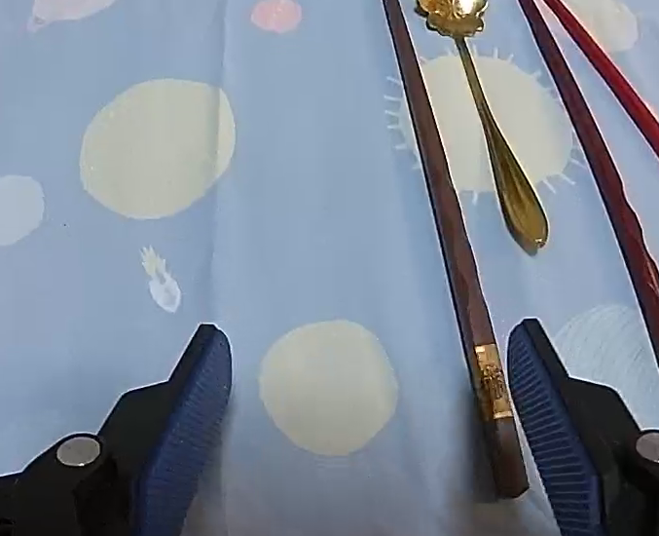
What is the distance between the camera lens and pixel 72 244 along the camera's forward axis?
0.162m

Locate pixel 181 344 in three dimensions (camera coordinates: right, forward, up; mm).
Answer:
(-38, 151, -20)

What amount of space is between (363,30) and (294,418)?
14.1cm

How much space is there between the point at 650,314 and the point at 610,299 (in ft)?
0.044

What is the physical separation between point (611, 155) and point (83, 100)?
7.18 inches

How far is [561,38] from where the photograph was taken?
0.702 ft

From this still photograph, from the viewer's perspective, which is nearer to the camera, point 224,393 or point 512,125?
point 224,393

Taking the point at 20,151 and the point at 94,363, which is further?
the point at 20,151

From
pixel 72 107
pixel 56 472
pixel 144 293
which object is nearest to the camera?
pixel 56 472

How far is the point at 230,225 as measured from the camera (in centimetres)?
16.8

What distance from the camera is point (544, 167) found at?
183 mm

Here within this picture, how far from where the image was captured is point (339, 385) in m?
0.148

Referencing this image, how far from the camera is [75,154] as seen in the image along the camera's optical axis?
0.176 meters

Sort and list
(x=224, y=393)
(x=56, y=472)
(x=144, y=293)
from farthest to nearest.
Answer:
1. (x=144, y=293)
2. (x=224, y=393)
3. (x=56, y=472)

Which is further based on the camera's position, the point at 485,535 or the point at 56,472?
the point at 485,535

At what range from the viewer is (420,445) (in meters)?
0.142

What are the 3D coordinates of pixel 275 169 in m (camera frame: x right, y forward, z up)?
(-0.016, 0.178, 0.029)

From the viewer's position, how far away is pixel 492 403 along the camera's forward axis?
14.5cm

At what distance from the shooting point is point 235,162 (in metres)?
0.178

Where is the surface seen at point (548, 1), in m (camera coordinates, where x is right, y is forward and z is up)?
(0.093, 0.222, 0.110)

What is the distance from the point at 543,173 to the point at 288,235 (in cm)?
8.4

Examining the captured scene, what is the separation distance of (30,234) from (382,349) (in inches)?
4.19

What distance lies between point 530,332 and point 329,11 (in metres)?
0.154
